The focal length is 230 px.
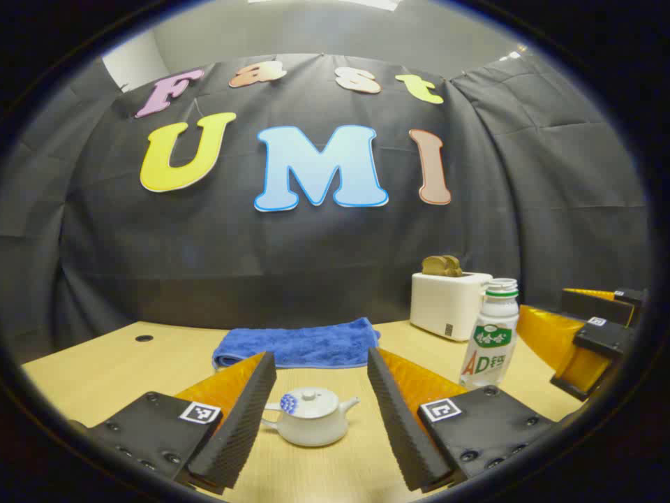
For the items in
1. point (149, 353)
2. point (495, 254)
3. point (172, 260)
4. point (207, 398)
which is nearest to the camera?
point (207, 398)

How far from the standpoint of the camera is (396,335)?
1.767 feet

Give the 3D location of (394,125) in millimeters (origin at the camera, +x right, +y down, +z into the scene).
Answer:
(228, -519, 666)

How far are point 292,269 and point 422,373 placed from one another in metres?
0.539

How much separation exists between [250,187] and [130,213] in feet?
1.401

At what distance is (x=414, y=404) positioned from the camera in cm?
7.0

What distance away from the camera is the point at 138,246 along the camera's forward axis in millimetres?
496

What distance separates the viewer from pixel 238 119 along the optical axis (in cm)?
60.3

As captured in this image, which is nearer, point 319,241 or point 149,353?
point 149,353

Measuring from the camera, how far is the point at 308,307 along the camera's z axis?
617 millimetres

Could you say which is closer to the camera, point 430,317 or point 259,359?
point 259,359

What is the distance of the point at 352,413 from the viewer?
0.777ft

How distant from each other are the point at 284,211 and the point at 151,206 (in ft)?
1.451

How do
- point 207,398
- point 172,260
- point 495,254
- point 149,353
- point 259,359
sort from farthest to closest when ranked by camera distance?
point 495,254
point 172,260
point 149,353
point 259,359
point 207,398

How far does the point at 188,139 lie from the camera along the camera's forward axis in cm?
54.9

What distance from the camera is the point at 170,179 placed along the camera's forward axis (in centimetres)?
51.3

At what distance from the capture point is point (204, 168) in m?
0.543

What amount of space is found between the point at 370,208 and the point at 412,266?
241 millimetres

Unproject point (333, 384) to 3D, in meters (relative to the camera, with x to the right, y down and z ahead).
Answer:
(0.002, 0.265, 0.324)

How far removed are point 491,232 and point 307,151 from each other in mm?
708

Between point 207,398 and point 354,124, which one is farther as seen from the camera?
point 354,124

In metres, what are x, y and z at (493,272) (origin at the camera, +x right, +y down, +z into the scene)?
(0.577, 0.084, 0.652)

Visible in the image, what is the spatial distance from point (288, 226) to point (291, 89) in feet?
2.144
